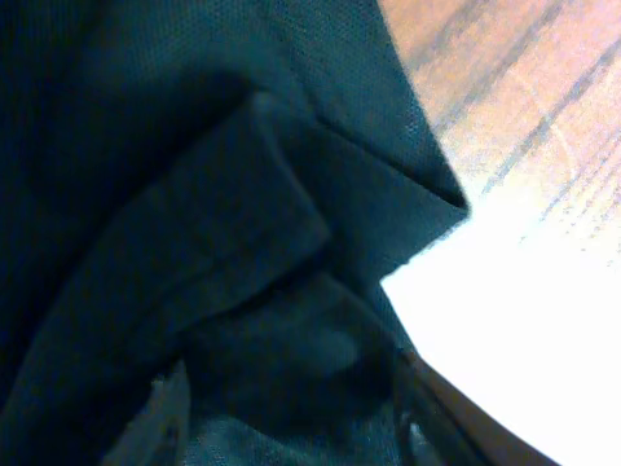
**Could you check if the point at (277,403) is closer to the camera than 130 millimetres? Yes or no?**
Yes.

**How far back from the lens is the point at (246,56)?**
82 millimetres.

**the depth at the point at (49,427)?**
93 millimetres.

**what is distance of the point at (172,185) to the camera**
86 millimetres.

